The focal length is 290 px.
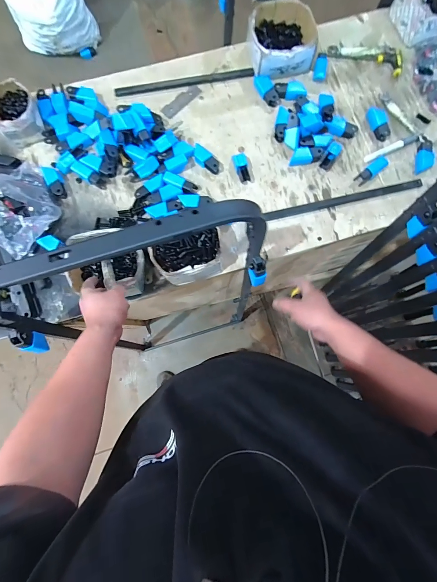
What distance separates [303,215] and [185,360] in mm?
961

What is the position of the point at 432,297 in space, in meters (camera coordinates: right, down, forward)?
(0.447, 0.013, 0.599)

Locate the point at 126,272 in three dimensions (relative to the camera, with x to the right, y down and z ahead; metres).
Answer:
(-0.214, -0.043, 0.671)

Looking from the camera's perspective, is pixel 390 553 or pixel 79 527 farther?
pixel 79 527

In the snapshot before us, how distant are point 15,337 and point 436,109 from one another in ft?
3.823

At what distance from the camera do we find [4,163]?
72.5 centimetres

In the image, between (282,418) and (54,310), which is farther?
(54,310)

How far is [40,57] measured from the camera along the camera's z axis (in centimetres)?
174.1

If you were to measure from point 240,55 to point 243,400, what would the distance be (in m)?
0.943

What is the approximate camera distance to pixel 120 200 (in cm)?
72.7

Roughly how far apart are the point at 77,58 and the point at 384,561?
2468 millimetres

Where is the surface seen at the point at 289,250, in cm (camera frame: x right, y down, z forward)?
(17.4, -9.9, 70.5)

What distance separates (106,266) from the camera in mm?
628

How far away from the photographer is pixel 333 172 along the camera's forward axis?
0.749m

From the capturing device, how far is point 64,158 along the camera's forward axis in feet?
2.325

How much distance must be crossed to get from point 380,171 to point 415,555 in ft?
2.612

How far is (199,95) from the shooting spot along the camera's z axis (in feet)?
2.589

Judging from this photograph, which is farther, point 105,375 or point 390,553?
point 105,375

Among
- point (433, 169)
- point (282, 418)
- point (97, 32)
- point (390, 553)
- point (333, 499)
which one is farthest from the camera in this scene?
point (97, 32)

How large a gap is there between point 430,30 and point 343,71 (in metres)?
0.263

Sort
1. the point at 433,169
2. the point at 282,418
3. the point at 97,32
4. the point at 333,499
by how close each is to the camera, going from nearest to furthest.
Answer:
the point at 333,499, the point at 282,418, the point at 433,169, the point at 97,32

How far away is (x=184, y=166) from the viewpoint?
712 millimetres

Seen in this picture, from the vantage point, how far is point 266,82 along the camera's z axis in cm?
77.7
